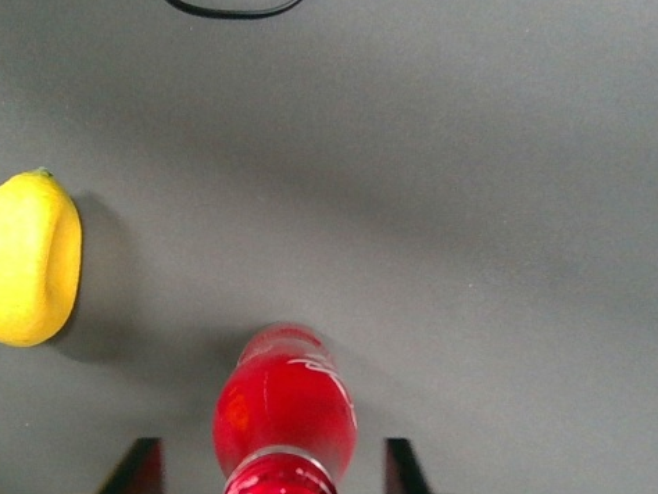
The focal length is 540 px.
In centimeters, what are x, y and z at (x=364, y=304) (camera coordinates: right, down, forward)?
(1.9, 3.2, 29.2)

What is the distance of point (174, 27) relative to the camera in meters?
0.29

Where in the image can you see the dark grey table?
[514, 221]

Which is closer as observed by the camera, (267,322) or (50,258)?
(50,258)

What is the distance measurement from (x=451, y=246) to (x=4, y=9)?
269 mm

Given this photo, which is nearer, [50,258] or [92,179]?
[50,258]

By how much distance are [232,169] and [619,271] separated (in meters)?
0.22

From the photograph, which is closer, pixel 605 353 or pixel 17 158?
pixel 17 158

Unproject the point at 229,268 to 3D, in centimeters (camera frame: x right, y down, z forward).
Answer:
(-5.3, 1.2, 28.5)

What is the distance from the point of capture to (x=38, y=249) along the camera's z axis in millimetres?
230

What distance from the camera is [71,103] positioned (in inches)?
10.99

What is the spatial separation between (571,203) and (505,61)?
0.09 m

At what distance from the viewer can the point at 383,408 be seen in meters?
0.29

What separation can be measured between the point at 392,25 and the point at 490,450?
0.785 feet

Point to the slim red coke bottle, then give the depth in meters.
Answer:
[281,465], 0.113 meters

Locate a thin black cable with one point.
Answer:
[246, 14]

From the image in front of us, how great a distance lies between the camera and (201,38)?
28.7cm

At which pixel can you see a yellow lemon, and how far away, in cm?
[18, 258], 22.7 cm

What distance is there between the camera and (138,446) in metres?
0.13

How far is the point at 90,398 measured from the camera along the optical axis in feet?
0.90

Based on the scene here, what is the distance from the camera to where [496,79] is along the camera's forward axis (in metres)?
0.30
